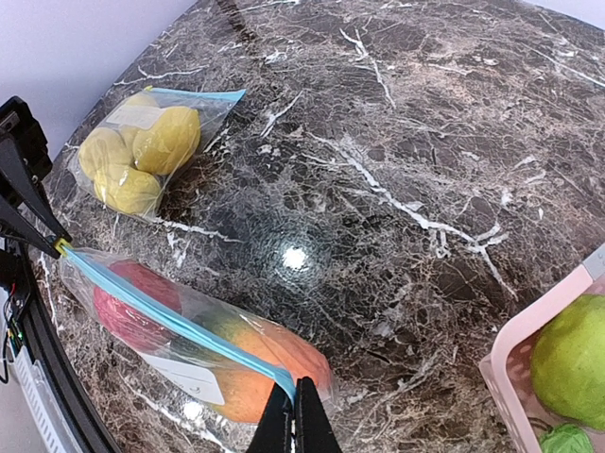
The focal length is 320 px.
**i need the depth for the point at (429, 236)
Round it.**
Approximately 22 centimetres

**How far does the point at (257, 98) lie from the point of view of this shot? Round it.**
Approximately 35 centimetres

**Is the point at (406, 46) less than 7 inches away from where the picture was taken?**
No

